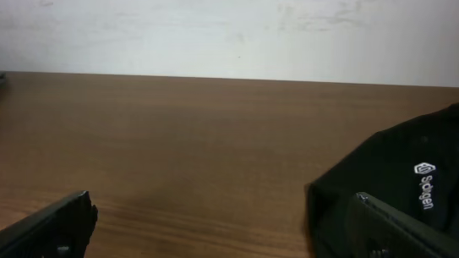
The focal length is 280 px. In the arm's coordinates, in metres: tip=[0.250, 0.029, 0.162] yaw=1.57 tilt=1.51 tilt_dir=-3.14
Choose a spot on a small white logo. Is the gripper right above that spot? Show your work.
Small white logo: at (423, 168)
Where the gripper would land: below the picture
Error right in the picture ≈ 0.246 m
Error up in the picture ≈ 0.194 m
Picture right, in the arm's axes = (cos(yaw), sin(yaw)) = (cos(1.57), sin(1.57)) = (0.001, 1.000)
Picture up, in the arm's axes = (-sin(yaw), cos(yaw)) = (-1.000, 0.001)
Move = error right × picture right + error up × picture up = 0.246 × (0.001, 1.000) + 0.194 × (-1.000, 0.001) = (-0.194, 0.246) m
Target = tip + move = (0.250, 0.029) + (-0.194, 0.246) = (0.056, 0.275) m
Length of the move = √((-0.194)² + 0.246²) = 0.313 m
Lined up (within 0.02 m)? 0.313 ≥ 0.02, so no
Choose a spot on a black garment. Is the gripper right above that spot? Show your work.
Black garment: at (443, 139)
Where the gripper would land: below the picture
Error right in the picture ≈ 0.299 m
Error up in the picture ≈ 0.240 m
Picture right, in the arm's axes = (cos(yaw), sin(yaw)) = (cos(1.57), sin(1.57)) = (0.001, 1.000)
Picture up, in the arm's axes = (-sin(yaw), cos(yaw)) = (-1.000, 0.001)
Move = error right × picture right + error up × picture up = 0.299 × (0.001, 1.000) + 0.240 × (-1.000, 0.001) = (-0.240, 0.299) m
Target = tip + move = (0.250, 0.029) + (-0.240, 0.299) = (0.010, 0.328) m
Length of the move = √((-0.240)² + 0.299²) = 0.383 m
Lined up (within 0.02 m)? 0.383 ≥ 0.02, so no
